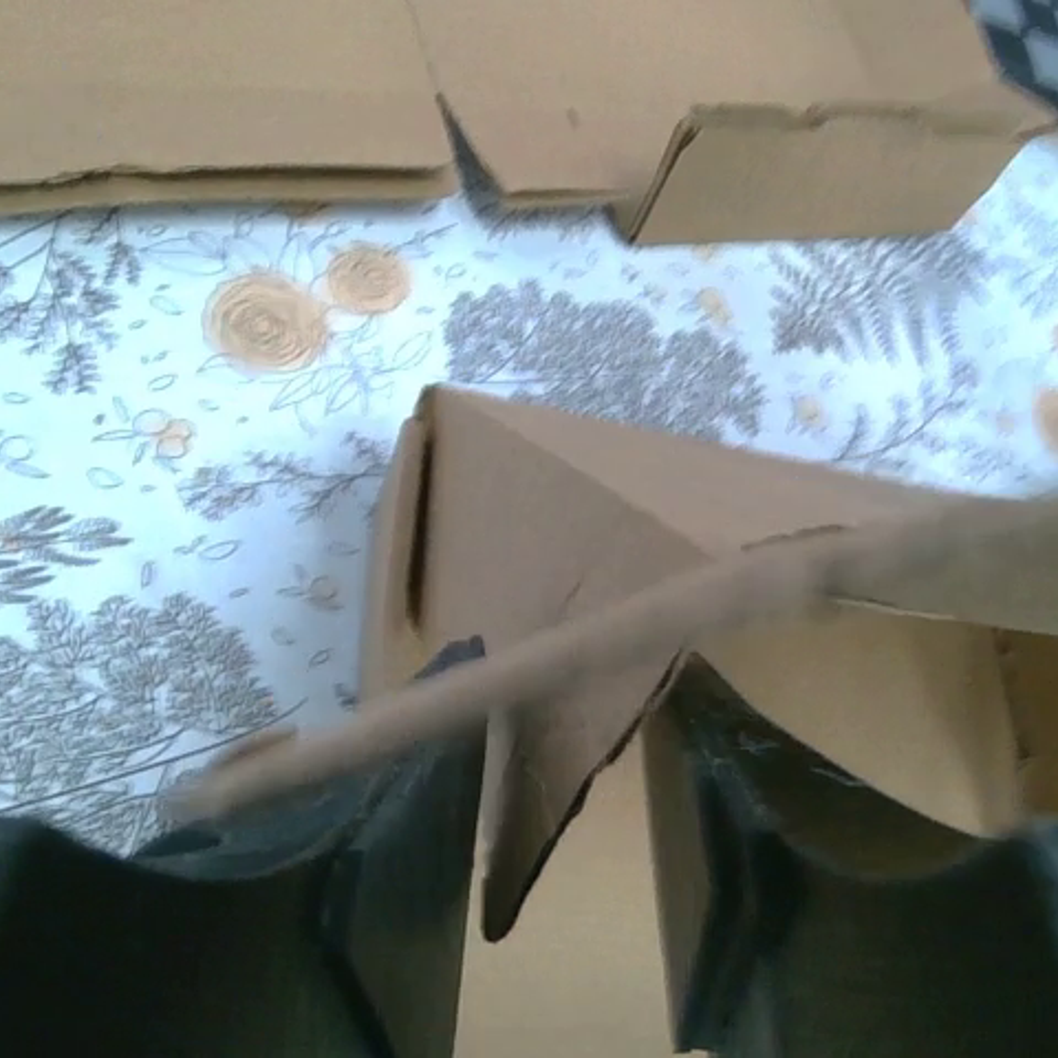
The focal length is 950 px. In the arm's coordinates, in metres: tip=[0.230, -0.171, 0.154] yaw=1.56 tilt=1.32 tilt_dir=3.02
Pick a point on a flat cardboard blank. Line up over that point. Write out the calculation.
Flat cardboard blank: pixel (146, 100)
Spot straight below the gripper: (380, 798)
Offset right in the picture ≈ -0.100 m
Offset up in the picture ≈ 0.218 m
Picture right, in the arm's axes = (cos(yaw), sin(yaw)) = (cos(1.56), sin(1.56)) = (0.011, 1.000)
Picture up, in the arm's axes = (-sin(yaw), cos(yaw)) = (-1.000, 0.011)
Move = offset right · picture right + offset up · picture up = -0.100 · (0.011, 1.000) + 0.218 · (-1.000, 0.011) = (-0.219, -0.098) m
Goal = tip + move = (0.230, -0.171) + (-0.219, -0.098) = (0.011, -0.269) m
Distance to move = √((-0.219)² + (-0.098)²) = 0.240 m
Lined up before moving (within 0.02 m)? 0.240 ≥ 0.02, so no
